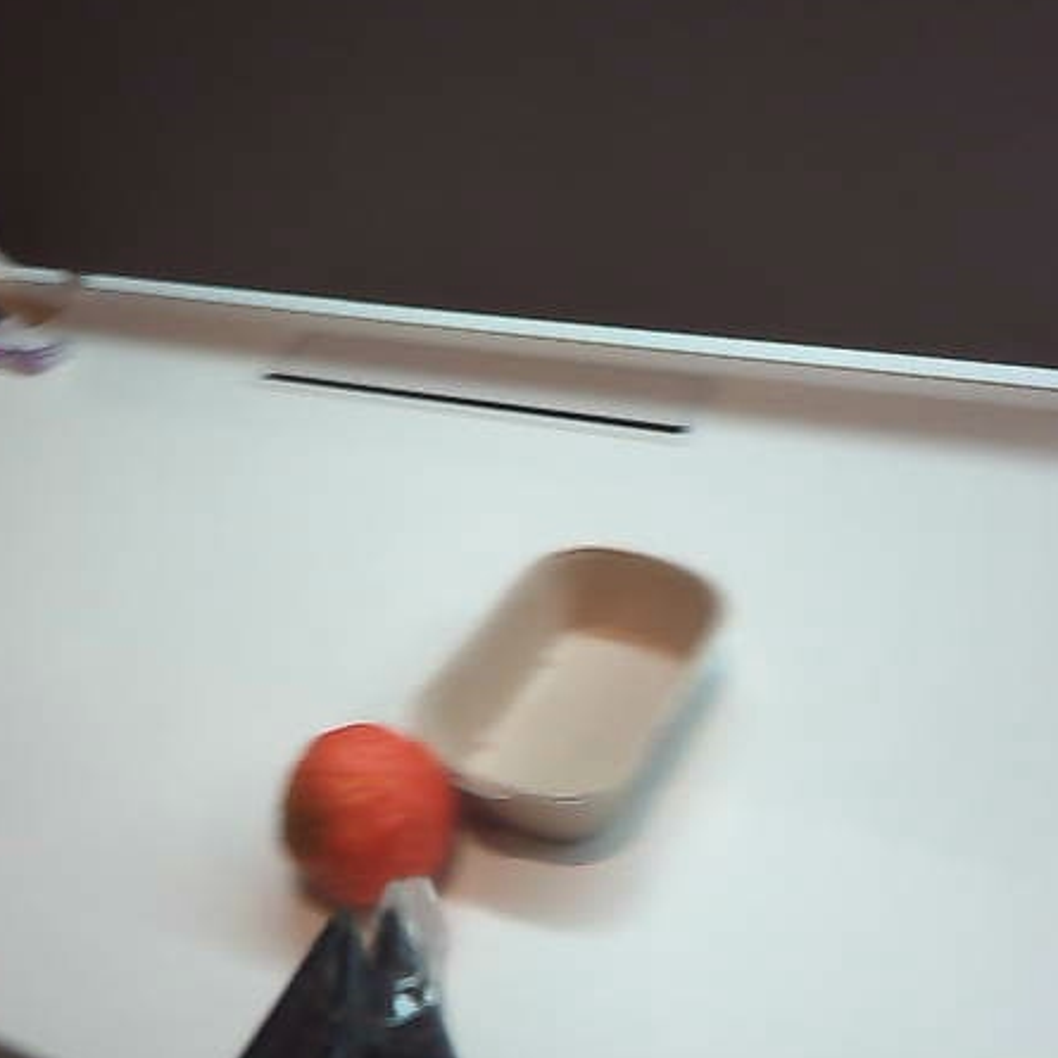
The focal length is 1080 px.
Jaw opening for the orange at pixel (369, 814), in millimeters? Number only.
74
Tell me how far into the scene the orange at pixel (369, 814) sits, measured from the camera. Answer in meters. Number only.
0.440
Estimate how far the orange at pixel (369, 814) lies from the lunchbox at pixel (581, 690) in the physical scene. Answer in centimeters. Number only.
17.3
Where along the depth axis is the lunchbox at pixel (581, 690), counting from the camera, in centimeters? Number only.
57.9
